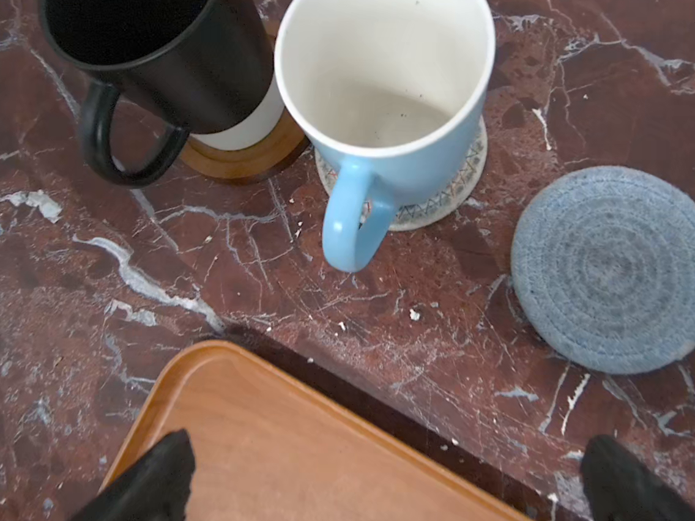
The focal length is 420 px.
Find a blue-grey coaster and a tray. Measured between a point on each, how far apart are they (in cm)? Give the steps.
Blue-grey coaster: at (618, 265), depth ≈ 22.3 cm
Tray: at (317, 497), depth ≈ 21.7 cm
Offset across the image ≈ 19.7 cm
Depth offset = 22.3 − 21.7 = 0.6 cm
Total distance = √(offset across the image² + depth offset²) = √(19.7² + 0.6²) = 19.7 cm
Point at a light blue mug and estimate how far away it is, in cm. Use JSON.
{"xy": [386, 33], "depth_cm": 19.6}
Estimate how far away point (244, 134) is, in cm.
25.2
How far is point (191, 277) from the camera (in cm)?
26.1
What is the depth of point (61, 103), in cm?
30.8
